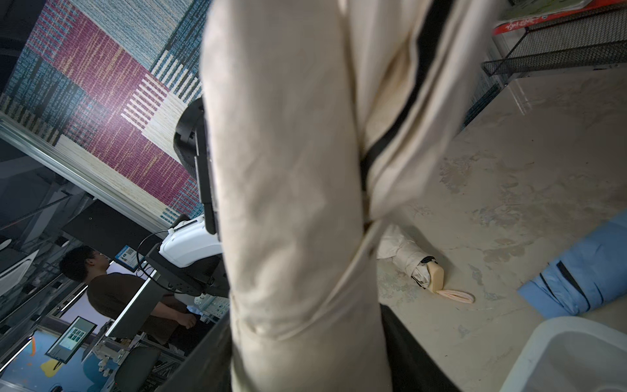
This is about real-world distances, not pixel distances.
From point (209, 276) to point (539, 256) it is 22in.
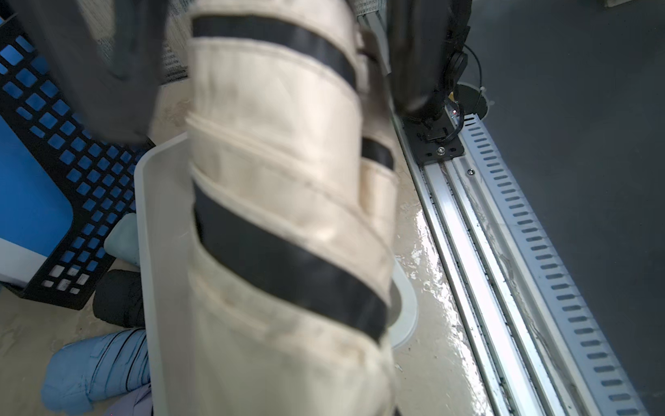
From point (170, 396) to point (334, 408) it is 8in.
